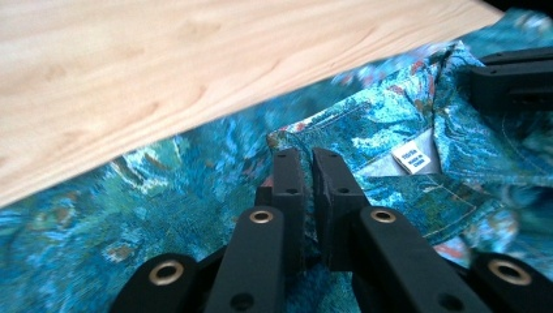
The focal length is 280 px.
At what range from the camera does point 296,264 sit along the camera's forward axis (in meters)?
0.079

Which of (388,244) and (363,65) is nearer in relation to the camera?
(388,244)

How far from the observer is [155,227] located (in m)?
0.138

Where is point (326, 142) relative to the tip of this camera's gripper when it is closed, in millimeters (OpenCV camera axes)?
(12, -14, 8)

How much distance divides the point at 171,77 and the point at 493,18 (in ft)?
1.122

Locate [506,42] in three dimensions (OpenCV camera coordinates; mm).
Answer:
(184, -92, 226)

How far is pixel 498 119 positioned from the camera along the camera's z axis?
147 millimetres

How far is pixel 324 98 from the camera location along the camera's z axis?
0.199 m

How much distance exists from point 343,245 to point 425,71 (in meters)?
0.125

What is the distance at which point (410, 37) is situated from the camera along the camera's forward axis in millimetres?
265

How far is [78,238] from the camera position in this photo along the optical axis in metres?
0.131

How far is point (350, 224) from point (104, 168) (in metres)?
0.136

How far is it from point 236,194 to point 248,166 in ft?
0.070

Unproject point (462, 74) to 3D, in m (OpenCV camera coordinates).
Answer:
(0.102, -0.045, 0.155)

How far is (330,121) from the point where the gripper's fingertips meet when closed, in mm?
29

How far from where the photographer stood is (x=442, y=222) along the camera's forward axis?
0.368ft

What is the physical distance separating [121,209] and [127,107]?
71 mm

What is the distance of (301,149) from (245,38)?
0.509 ft

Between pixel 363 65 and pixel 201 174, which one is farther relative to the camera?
pixel 363 65

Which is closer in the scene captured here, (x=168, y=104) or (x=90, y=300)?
(x=90, y=300)

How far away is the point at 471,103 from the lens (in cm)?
15.5

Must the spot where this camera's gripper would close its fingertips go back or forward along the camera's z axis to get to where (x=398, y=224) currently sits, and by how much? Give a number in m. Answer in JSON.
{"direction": "back", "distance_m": 0.045}

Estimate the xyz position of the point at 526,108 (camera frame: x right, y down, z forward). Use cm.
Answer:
(11.5, -2.2, 13.0)

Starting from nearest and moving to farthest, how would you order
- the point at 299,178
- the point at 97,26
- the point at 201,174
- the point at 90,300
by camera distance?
the point at 299,178, the point at 90,300, the point at 201,174, the point at 97,26

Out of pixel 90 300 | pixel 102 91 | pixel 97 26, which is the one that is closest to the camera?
pixel 90 300

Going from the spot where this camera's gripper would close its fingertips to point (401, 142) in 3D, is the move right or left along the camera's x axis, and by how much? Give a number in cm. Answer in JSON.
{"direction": "right", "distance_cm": 4.8}

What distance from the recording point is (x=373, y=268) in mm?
63
